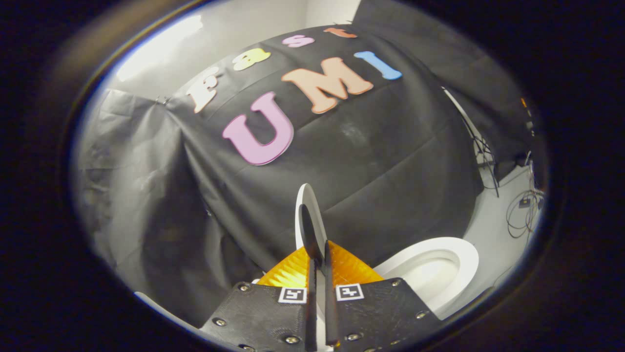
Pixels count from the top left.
<question>Is the black cloth wall at pixel [371, 162] less than 30 cm away from where the picture was taken?</question>
<answer>No.</answer>
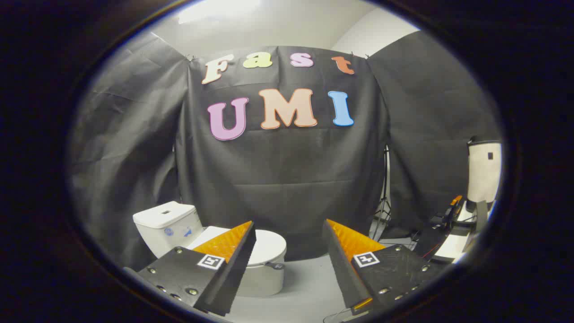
<question>Is the toilet at pixel [188, 237] less than 30 cm away from where the picture was taken?</question>
<answer>No.</answer>
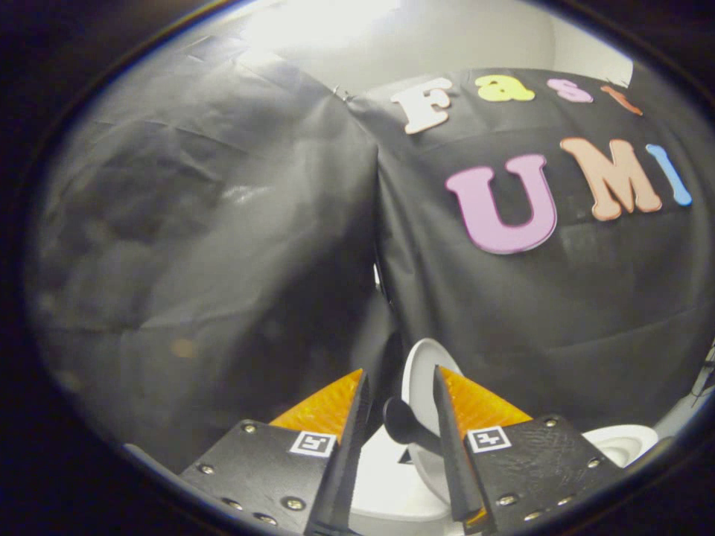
<question>Is the point at [388, 321] less than 30 cm away from where the picture was taken?</question>
<answer>No.</answer>
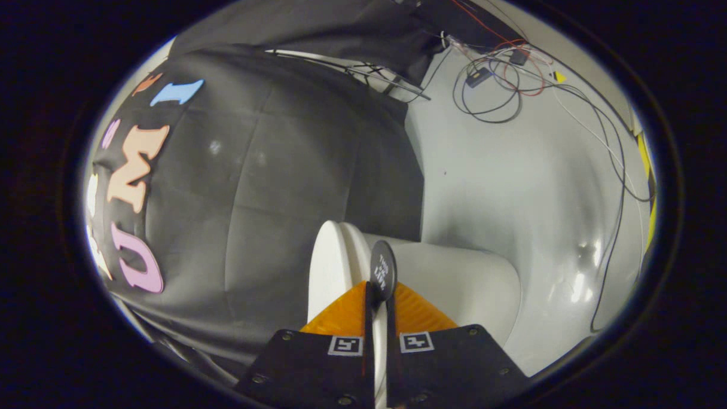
<question>Is the black cloth wall at pixel [257, 177] less than 23 cm away from where the picture was taken?</question>
<answer>No.</answer>
